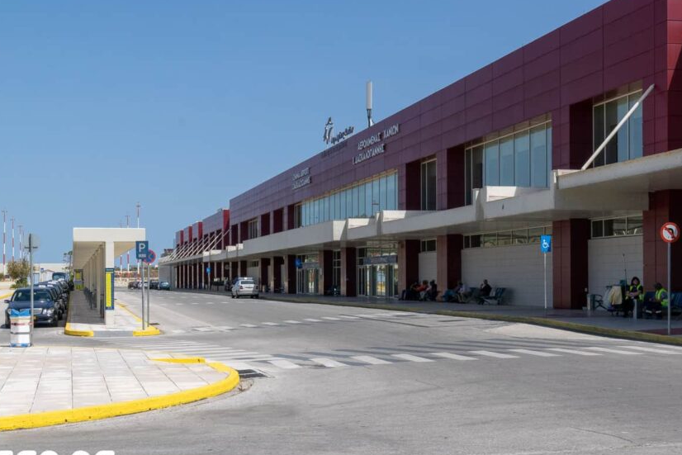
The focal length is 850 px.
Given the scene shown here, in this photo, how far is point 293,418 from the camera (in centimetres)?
1098

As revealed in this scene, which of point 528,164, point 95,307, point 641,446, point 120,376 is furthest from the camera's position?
point 95,307

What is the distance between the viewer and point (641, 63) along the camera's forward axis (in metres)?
29.6

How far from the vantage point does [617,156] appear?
1273 inches

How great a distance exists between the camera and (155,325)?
3233 centimetres

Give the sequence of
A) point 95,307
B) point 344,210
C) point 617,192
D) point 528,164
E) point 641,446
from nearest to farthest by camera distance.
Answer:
point 641,446
point 617,192
point 528,164
point 95,307
point 344,210

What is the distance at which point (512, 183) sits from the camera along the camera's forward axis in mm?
40317

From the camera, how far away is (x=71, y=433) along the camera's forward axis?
33.0ft

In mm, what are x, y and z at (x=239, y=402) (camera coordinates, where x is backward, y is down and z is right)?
(-12622, 2572, -1496)

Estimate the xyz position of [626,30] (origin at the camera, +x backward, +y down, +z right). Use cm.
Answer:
(-3053, -715, 1034)

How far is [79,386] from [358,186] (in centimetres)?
4970

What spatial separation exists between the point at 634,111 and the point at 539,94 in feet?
21.1

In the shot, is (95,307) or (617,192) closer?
(617,192)

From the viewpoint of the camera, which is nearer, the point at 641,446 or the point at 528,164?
the point at 641,446

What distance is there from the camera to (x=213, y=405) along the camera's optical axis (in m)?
12.4

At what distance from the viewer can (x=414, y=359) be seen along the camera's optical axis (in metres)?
17.8

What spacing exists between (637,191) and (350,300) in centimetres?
2765

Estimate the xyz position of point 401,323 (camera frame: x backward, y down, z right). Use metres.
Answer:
(-29.93, 3.36, 2.13)

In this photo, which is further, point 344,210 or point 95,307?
point 344,210

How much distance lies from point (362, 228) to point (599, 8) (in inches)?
876

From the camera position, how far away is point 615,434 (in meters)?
9.06

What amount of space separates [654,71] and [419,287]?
72.0 feet

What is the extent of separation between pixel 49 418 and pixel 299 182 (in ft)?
220
